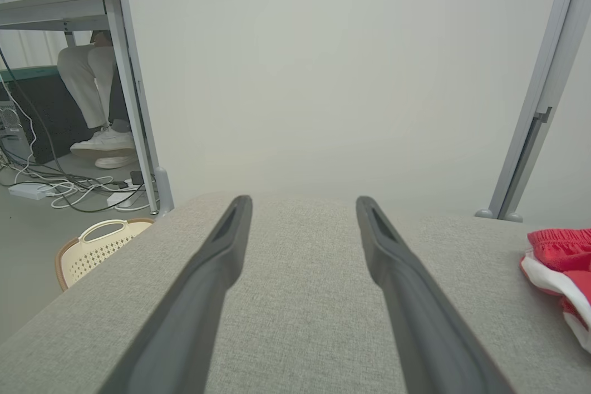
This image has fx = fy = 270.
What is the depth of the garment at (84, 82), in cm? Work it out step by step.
True span ≈ 39.9 cm
Opposite edges: (82, 112), (87, 45)
Span in the image = √((87 - 82)² + (112 - 45)²) = 67 px
Distance from the camera = focal length × true span / span in the image = 270 × 39.9 / 67 = 160.8 cm
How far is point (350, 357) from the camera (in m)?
0.208
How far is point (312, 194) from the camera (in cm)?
78.2
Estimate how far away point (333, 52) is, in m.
0.617
